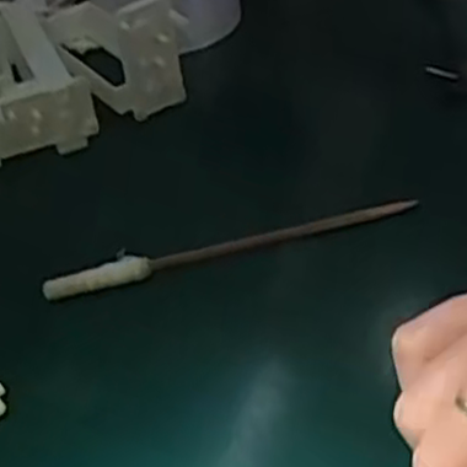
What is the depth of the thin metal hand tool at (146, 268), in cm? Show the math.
Edges: (42, 291), (412, 199)
Actual span across the view ~ 21.3 cm
Apparent span = sqrt((412 - 42)**2 + (291 - 199)**2) = 381 px
Focal length ~ 910 px
Distance from the camera = focal length * actual span / apparent span = 910 * 21.3 / 381 = 50.9 cm
